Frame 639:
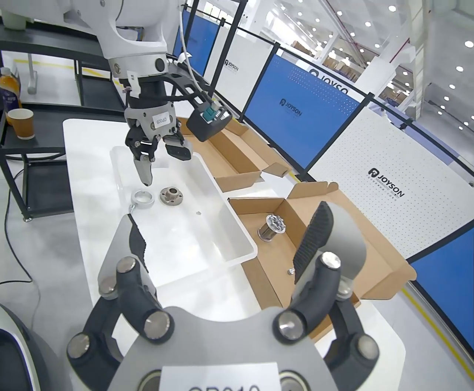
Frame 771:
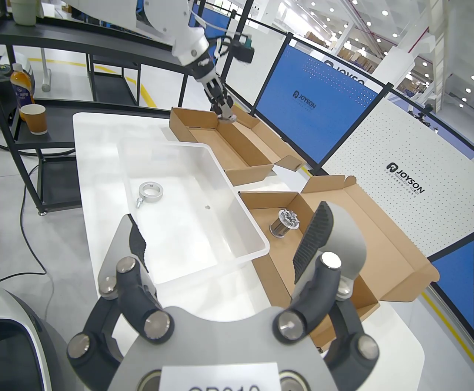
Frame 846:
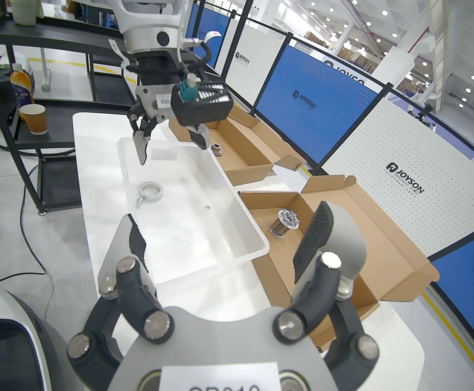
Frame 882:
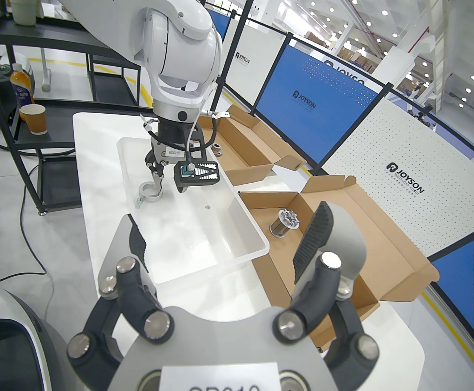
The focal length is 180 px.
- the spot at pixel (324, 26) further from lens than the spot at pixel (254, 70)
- yes
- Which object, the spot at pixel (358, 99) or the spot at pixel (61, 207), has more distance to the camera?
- the spot at pixel (358, 99)
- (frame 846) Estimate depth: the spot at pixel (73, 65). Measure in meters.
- 1.91 metres
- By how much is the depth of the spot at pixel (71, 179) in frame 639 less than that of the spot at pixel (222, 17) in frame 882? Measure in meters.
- 2.31 metres
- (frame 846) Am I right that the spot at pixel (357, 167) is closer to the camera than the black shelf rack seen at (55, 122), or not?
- no
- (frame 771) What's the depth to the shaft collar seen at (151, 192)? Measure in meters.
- 0.39 metres
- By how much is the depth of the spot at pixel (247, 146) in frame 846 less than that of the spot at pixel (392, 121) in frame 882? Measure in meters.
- 0.94 metres
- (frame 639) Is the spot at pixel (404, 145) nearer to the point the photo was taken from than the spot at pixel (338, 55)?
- yes
